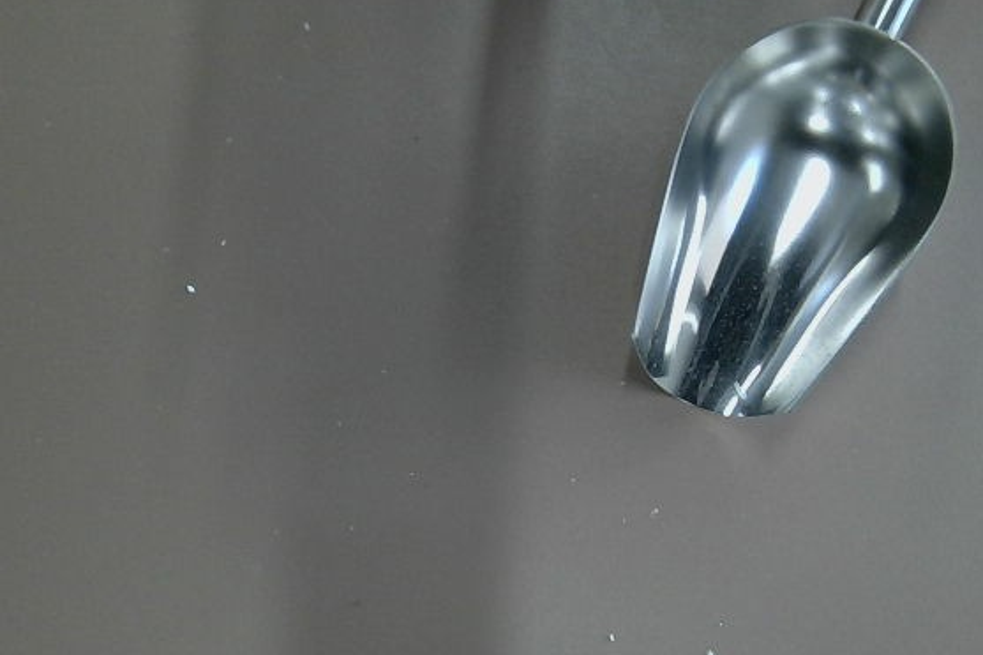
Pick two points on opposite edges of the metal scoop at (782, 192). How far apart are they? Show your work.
True span ≈ 9.5 cm
Edge pixels: (675, 160), (925, 235)
Apparent span = √((925 − 675)² + (235 − 160)²) = 261 px
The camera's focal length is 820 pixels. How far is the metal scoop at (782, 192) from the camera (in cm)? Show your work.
Distance = focal length × true span / apparent span = 820 × 9.5 / 261 = 29.8 cm
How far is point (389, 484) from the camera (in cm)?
33.6
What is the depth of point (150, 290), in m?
0.34
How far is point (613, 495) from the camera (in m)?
0.33
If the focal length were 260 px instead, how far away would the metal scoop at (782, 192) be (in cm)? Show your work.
Distance = focal length × true span / apparent span = 260 × 9.5 / 261 = 9.5 cm
